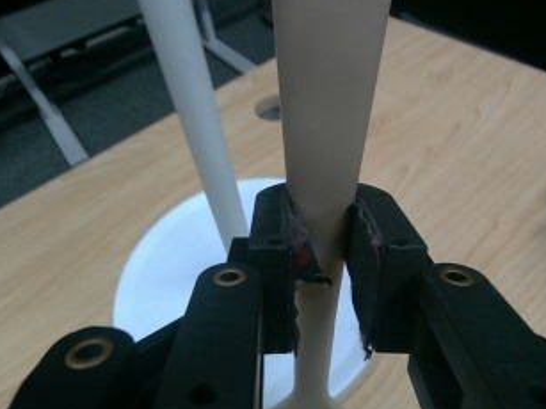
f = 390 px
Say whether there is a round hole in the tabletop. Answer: Yes, there is a round hole in the tabletop behind the upright objects.
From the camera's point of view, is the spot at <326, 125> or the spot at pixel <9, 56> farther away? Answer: spot at pixel <9, 56>
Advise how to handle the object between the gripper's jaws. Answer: Keep a steady, moderate grip on it so that it doesn't slip or twist.
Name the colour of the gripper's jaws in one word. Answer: Black
